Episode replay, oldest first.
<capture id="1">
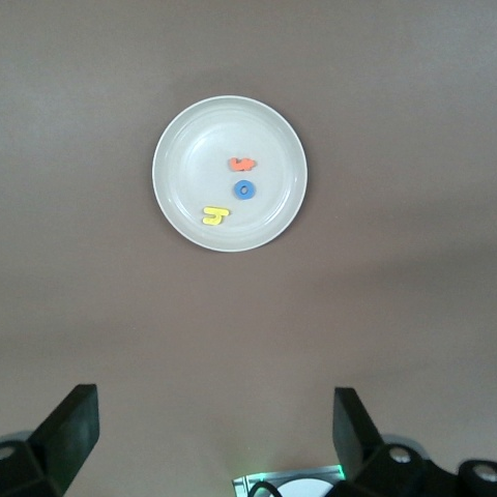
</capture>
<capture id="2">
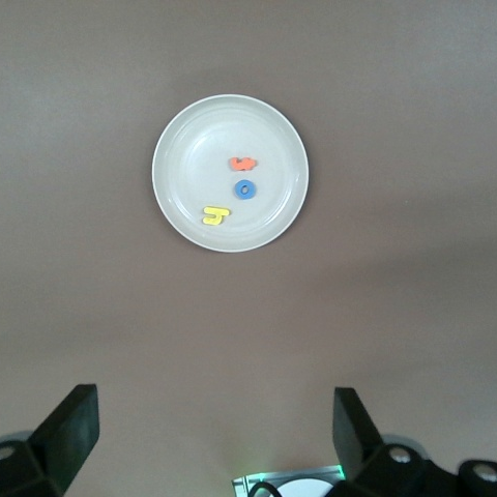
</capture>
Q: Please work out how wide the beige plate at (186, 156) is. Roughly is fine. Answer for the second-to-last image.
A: 20 cm
